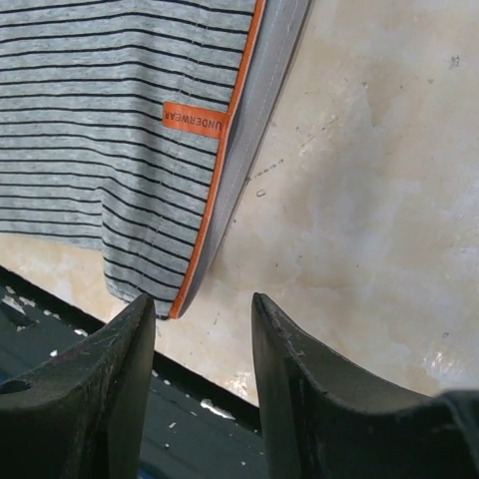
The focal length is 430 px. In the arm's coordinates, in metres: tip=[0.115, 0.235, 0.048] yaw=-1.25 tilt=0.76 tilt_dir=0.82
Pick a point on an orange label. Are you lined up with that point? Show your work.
Orange label: pixel (189, 119)
Going straight down, the gripper lands at: (242, 273)
Offset right in the image ≈ -0.023 m
Offset up in the image ≈ 0.063 m
Image right, in the arm's axes = (cos(yaw), sin(yaw)) = (cos(-1.25), sin(-1.25)) = (0.315, -0.949)
Image up, in the arm's axes = (-sin(yaw), cos(yaw)) = (0.949, 0.315)
Move = offset right × image right + offset up × image up = -0.023 × (0.315, -0.949) + 0.063 × (0.949, 0.315) = (0.053, 0.042) m
Goal = tip + move = (0.115, 0.235) + (0.053, 0.042) = (0.168, 0.277) m
Distance to move = √(0.053² + 0.042²) = 0.068 m
Lined up (within 0.02 m)? 0.068 ≥ 0.02, so no
